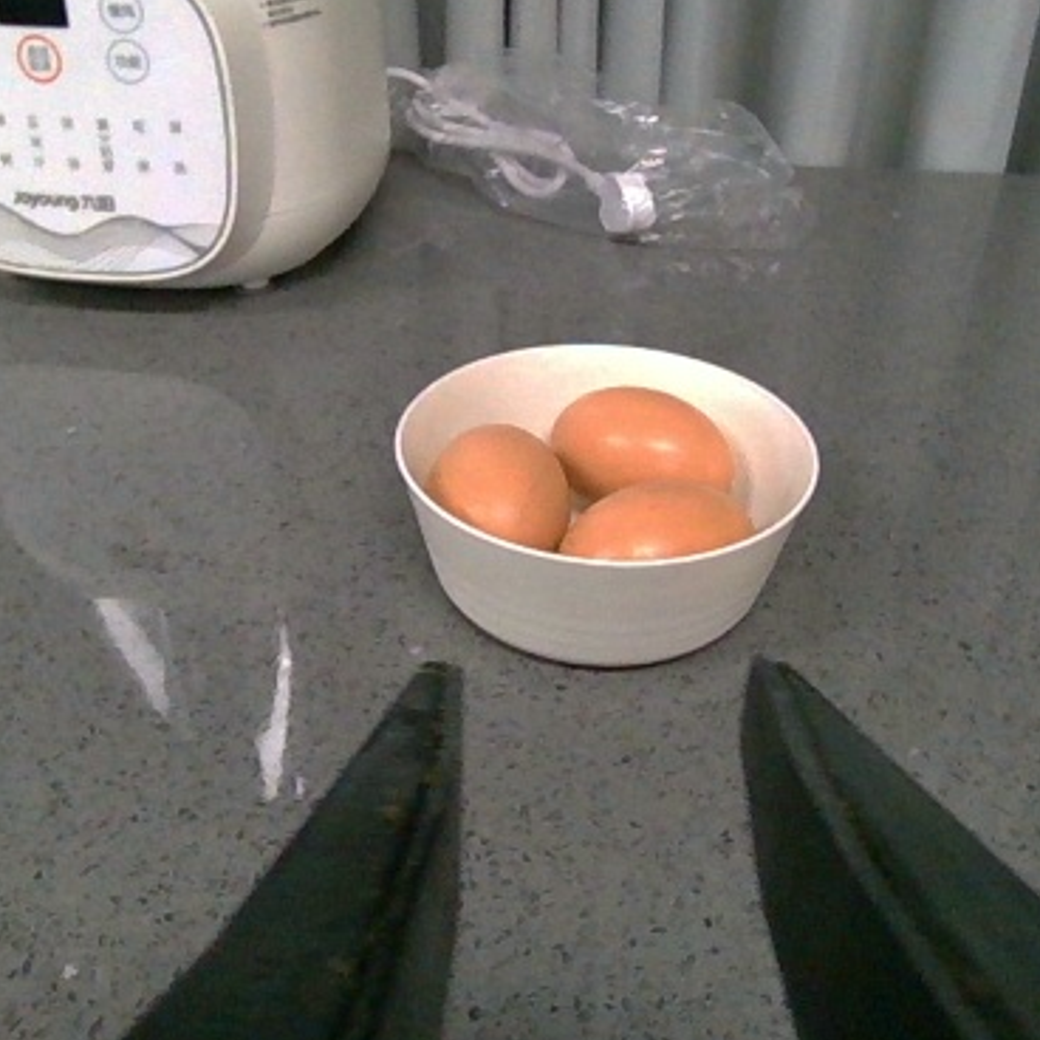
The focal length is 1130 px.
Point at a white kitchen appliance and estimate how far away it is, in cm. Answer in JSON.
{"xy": [131, 43], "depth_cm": 42.9}
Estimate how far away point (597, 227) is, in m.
0.602
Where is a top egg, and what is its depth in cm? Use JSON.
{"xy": [620, 433], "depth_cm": 34.1}
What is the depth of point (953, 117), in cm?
69.5
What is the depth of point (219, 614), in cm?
32.4
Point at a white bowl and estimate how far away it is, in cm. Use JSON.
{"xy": [589, 611], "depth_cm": 28.5}
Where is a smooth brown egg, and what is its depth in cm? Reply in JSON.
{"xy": [495, 481], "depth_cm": 31.2}
